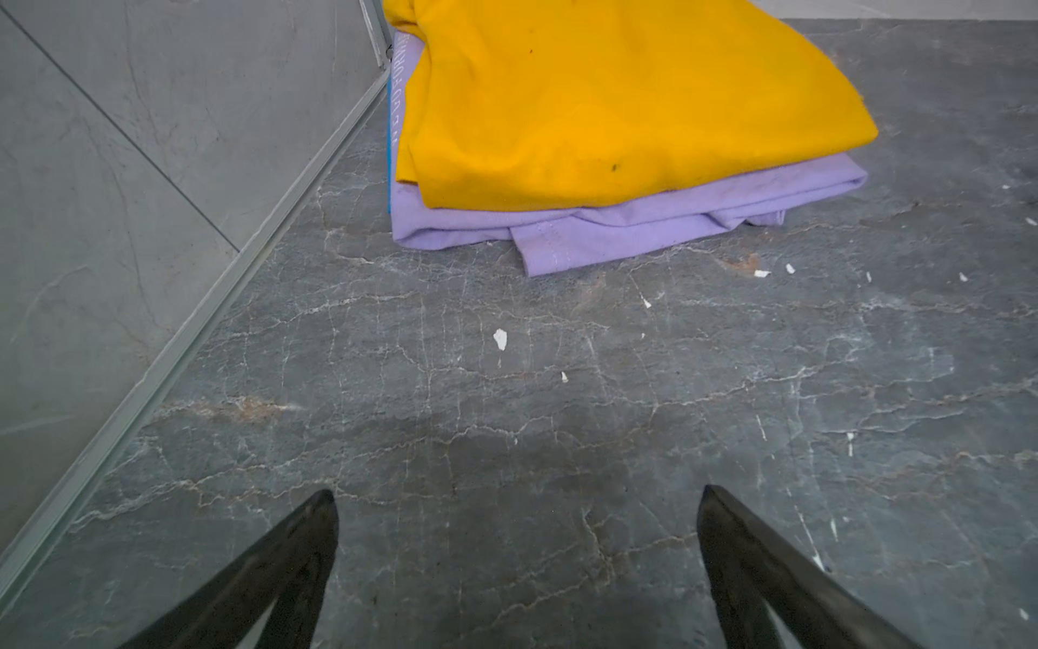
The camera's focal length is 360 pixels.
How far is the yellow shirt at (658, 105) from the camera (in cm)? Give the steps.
Physical size ≈ 20.8 cm
Edges: (406, 105), (863, 105)
Size in pixels = 863 - 406 = 457 px
Distance = focal length · physical size / size in pixels = 360 · 20.8 / 457 = 16.4 cm
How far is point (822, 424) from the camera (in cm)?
13.9
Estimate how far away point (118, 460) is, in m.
0.155
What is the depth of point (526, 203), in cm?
16.4
